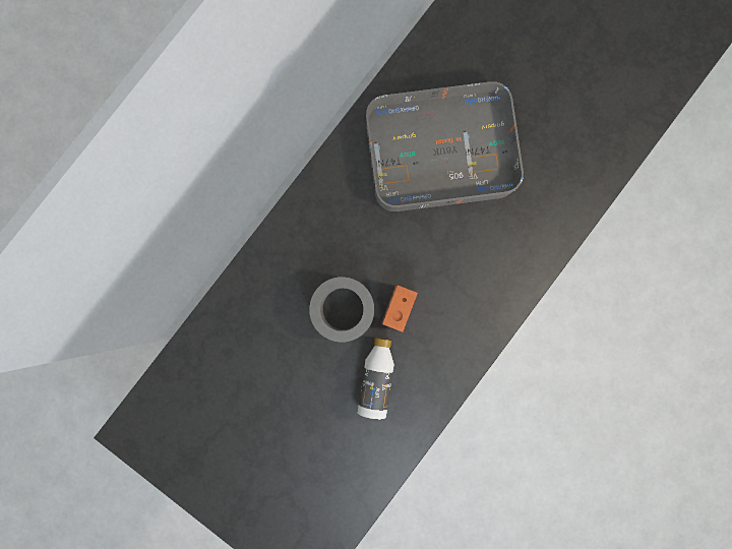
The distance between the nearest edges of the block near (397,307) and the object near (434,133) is 5.5 inches.
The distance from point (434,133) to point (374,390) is 19.1 inches.
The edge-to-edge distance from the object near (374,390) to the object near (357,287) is 0.8 inches.
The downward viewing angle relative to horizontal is 87 degrees.
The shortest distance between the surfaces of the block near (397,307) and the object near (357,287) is 0.7 inches.
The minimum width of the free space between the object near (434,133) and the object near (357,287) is 5.7 inches.
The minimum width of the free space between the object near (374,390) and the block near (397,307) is 0.9 inches.
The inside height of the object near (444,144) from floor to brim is 1.5 inches.
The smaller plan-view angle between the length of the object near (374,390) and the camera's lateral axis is 81 degrees.
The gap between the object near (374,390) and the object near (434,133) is 9.3 inches.
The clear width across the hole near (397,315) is 0.7 inches.
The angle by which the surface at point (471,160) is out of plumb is 90 degrees.
